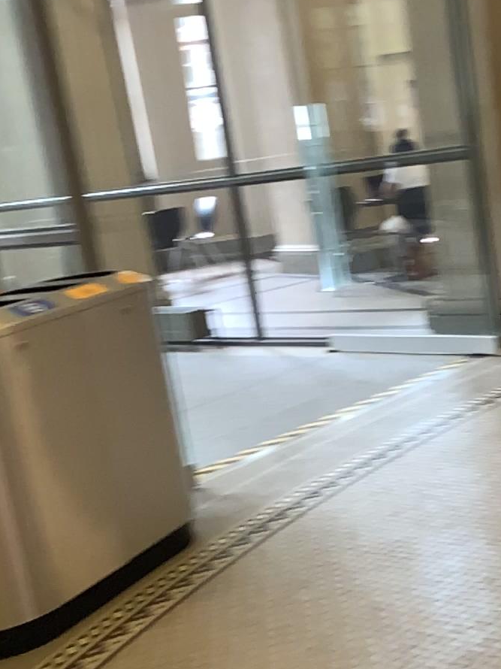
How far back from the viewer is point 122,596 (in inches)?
155

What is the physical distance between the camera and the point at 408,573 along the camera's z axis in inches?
146

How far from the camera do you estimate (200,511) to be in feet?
15.4

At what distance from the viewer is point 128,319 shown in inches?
162

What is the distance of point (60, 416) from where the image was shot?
3893mm
